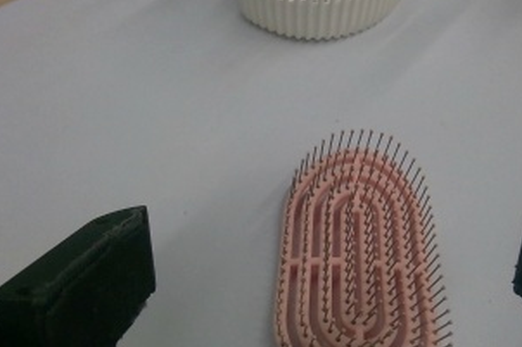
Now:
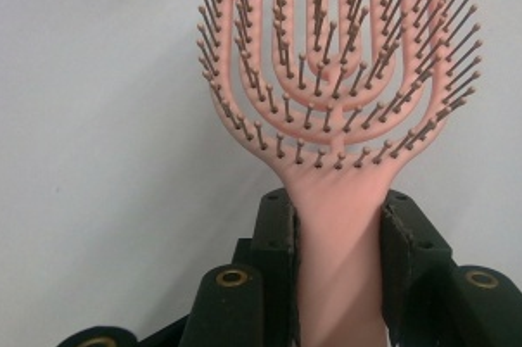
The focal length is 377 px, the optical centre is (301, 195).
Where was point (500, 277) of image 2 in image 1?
on the gripper
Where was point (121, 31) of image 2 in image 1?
[230, 90]
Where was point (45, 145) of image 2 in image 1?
[171, 177]
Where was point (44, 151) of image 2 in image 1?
[170, 181]
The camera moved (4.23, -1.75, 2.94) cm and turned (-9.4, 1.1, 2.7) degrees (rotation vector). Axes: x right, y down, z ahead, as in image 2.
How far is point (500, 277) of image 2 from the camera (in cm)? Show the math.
Same point in image 1: it moves with the camera, so can't triangulate
Depth by eye ≈ 7.2 cm
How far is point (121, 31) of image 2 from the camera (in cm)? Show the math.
Same point in image 1: (230, 90)
Lens distortion: small
With the camera's turn undone = (230, 90) rotated by (9.4, -1.1, -2.7) degrees = (211, 23)
Shift in x = 211 - 121 = 90 px
Pixels from centre = 211 - 301 = -90 px
Depth = (focal length · move right - pixels from centre · move ahead) / shift = (377 · 4.23 - (-90) · 2.94) / 90 = (1594.71 - (-264.6)) / 90 = 1859.31 / 90 = 20.7 cm
